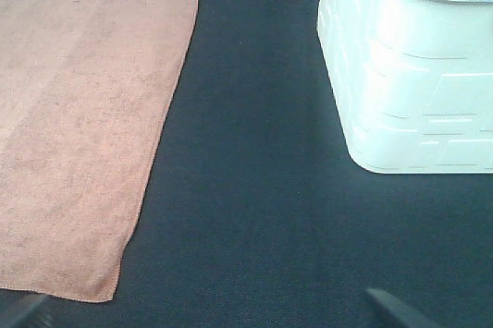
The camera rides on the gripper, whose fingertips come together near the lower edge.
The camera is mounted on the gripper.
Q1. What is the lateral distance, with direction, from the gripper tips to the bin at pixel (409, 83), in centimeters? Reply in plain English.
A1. Relative to the jaws, the side-to-side position of the bin at pixel (409, 83) is 15.8 cm right.

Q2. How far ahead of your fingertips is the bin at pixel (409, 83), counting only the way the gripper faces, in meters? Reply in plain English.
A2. The fingertips would draw level with the bin at pixel (409, 83) after a forward move of 0.247 m.

